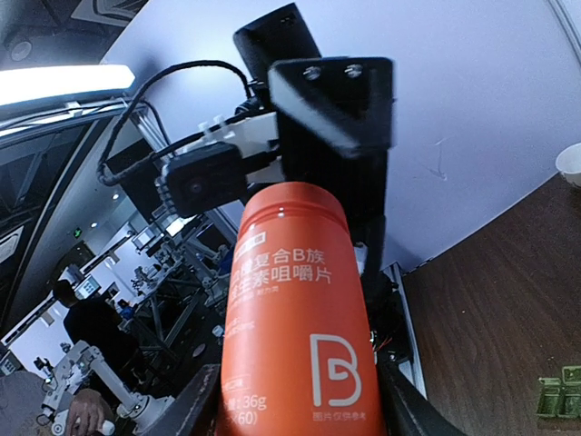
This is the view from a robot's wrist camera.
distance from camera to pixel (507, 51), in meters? 0.517 meters
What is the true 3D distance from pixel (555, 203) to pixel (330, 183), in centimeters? 60.0 centimeters
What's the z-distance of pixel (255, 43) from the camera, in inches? 8.6 inches
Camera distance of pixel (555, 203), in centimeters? 48.9 centimeters
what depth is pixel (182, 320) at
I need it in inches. 148.9 inches
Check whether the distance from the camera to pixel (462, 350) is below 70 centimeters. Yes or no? yes
